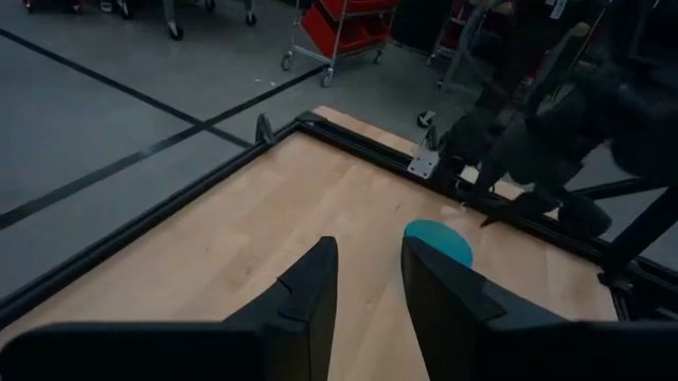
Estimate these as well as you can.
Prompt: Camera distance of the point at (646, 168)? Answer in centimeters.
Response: 27.7

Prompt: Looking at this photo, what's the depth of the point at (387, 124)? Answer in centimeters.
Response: 290.8

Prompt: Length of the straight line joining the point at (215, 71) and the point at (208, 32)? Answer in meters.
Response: 1.051

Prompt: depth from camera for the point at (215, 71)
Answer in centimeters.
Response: 293.9

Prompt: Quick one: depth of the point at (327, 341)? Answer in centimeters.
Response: 8.1

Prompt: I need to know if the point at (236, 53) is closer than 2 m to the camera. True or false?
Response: false

